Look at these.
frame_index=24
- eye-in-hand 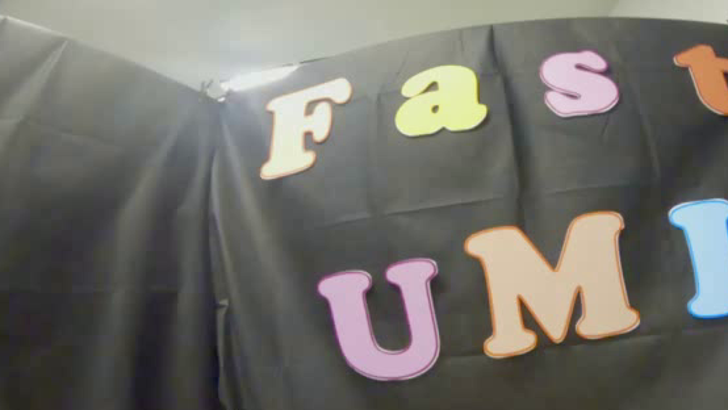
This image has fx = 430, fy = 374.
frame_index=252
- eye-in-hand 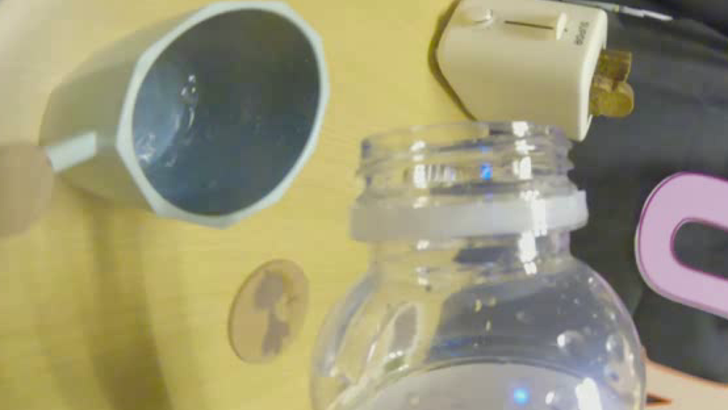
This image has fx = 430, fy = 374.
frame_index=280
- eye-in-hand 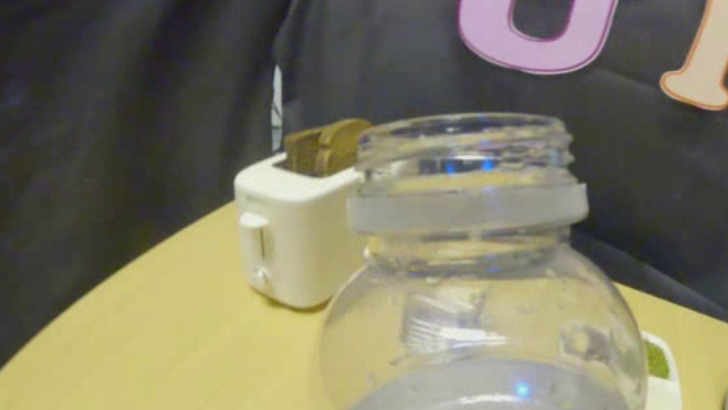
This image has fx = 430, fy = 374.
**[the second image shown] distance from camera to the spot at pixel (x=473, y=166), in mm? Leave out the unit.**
75

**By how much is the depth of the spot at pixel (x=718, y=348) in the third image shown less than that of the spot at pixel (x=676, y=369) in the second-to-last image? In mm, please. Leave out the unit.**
150

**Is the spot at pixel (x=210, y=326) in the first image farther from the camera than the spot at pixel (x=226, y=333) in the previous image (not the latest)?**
Yes

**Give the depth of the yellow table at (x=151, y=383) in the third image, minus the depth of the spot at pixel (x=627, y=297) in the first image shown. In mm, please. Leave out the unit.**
-349

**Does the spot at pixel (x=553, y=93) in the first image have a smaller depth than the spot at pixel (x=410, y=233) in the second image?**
No

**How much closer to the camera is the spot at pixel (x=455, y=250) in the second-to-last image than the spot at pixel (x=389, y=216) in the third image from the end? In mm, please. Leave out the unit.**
953

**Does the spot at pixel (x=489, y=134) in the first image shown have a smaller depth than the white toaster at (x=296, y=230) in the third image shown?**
No

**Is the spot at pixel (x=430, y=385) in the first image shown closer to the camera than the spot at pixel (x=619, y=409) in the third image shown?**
No

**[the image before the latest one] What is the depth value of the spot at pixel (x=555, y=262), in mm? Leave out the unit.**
74

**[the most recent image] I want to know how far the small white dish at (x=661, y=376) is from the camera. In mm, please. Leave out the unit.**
364

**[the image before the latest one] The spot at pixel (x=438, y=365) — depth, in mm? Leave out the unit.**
67

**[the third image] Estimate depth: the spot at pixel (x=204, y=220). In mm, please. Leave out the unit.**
756

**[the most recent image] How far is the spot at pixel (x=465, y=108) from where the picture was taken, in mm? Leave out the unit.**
766

